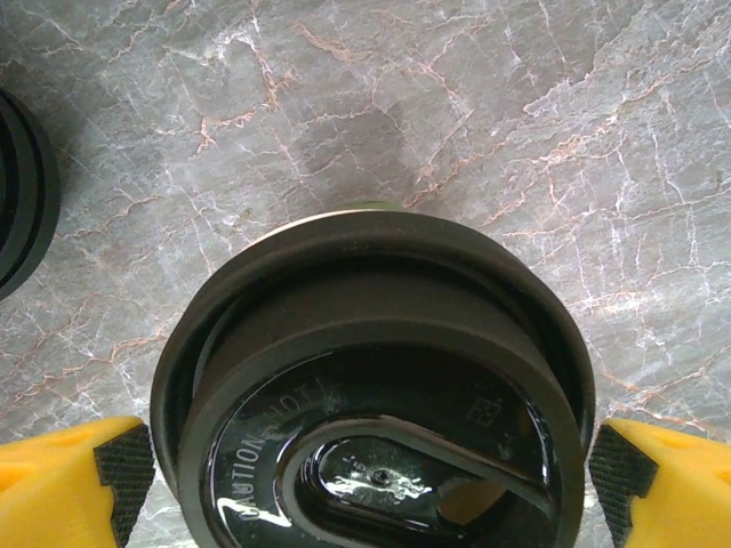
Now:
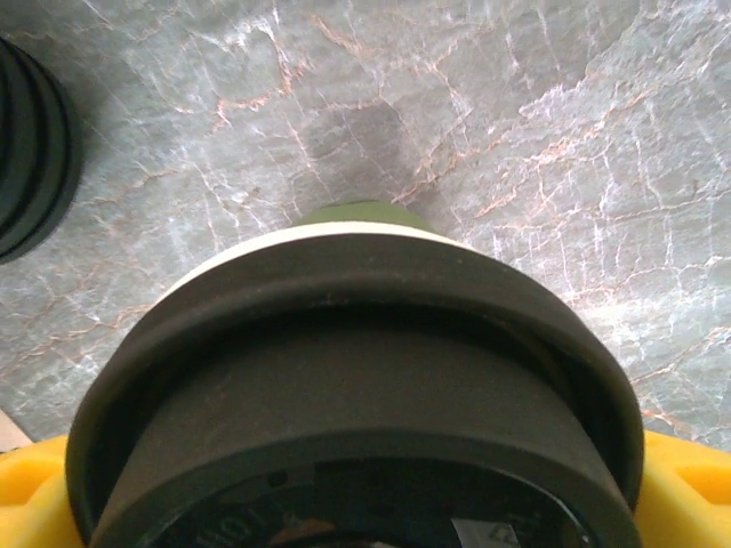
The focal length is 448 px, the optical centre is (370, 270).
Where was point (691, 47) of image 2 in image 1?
[709, 27]
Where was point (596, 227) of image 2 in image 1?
[613, 228]
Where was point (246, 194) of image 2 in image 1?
[237, 216]
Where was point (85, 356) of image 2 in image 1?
[81, 394]
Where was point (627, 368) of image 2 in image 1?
[653, 375]
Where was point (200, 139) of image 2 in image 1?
[184, 161]
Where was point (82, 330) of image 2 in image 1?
[77, 367]
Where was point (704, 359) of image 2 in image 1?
out of view
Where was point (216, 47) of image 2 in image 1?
[194, 62]
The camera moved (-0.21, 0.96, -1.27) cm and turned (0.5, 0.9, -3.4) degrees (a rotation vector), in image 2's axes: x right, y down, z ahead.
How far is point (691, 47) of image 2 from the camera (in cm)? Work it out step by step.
Match in image 1: (709, 27)
Lens distortion: small
Without the rotation = (709, 27) rotated by (-0.5, -0.9, 3.4) degrees = (710, 55)
Shift in x = 710 - 691 = 19 px
Pixels from centre = 710 - 370 = 340 px
Depth = (focal length · move right - pixels from centre · move ahead) / shift = (448 · (-0.21) - 340 · (-1.27)) / 19 = (-94.08 - (-431.8)) / 19 = 337.72 / 19 = 17.8 cm
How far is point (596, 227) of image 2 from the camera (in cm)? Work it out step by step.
Match in image 1: (613, 228)
Lens distortion: small
Without the rotation = (613, 228) rotated by (-0.5, -0.9, 3.4) degrees = (606, 246)
Shift in y = 246 - 227 = 19 px
Pixels from centre = 246 - 270 = -24 px
Depth = (focal length · move down - pixels from centre · move ahead) / shift = (448 · 0.96 - (-24) · (-1.27)) / 19 = (430.08 - 30.48) / 19 = 399.6 / 19 = 21.0 cm
